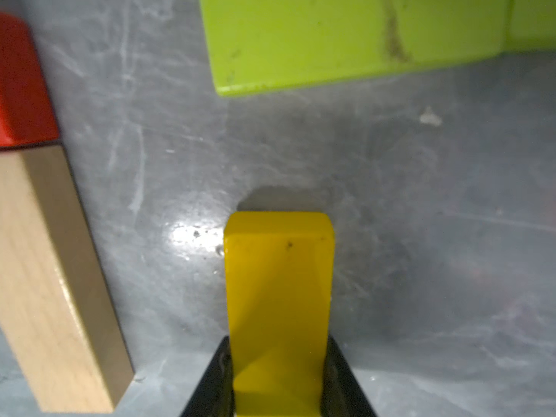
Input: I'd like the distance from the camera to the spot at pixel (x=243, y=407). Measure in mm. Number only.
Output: 83
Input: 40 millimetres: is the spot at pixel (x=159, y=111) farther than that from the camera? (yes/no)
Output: yes
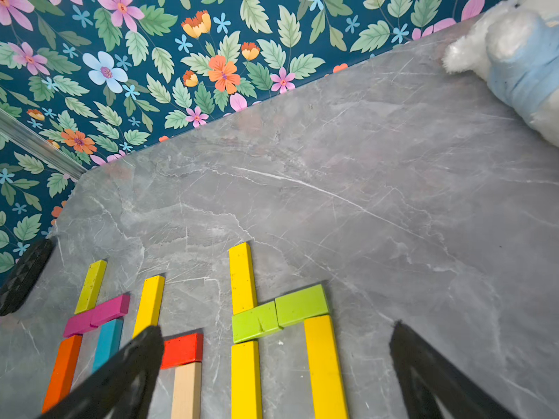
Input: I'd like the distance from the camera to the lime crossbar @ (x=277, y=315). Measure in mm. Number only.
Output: 280
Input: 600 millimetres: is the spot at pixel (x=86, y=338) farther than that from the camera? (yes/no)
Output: no
